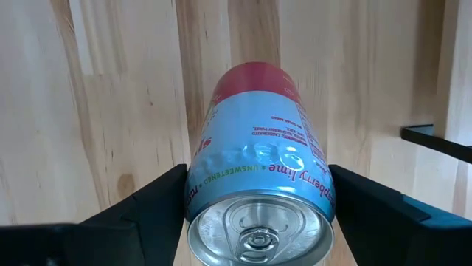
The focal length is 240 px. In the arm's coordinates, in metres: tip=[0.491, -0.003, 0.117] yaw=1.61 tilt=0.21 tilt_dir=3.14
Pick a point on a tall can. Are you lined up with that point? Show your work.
Tall can: pixel (261, 195)
Spot straight below the gripper: (263, 174)
Gap right in the image ≈ -0.004 m
Gap up in the image ≈ 0.003 m
Image right, in the arm's axes = (cos(yaw), sin(yaw)) = (cos(1.61), sin(1.61)) = (-0.039, 0.999)
Image up, in the arm's axes = (-sin(yaw), cos(yaw)) = (-0.999, -0.039)
Move = gap right × image right + gap up × image up = -0.004 × (-0.039, 0.999) + 0.003 × (-0.999, -0.039) = (-0.003, -0.004) m
Goal = tip + move = (0.491, -0.003) + (-0.003, -0.004) = (0.488, -0.007) m
Distance to move = √((-0.003)² + (-0.004)²) = 0.005 m
Lined up (within 0.02 m)? 0.005 < 0.02, so yes
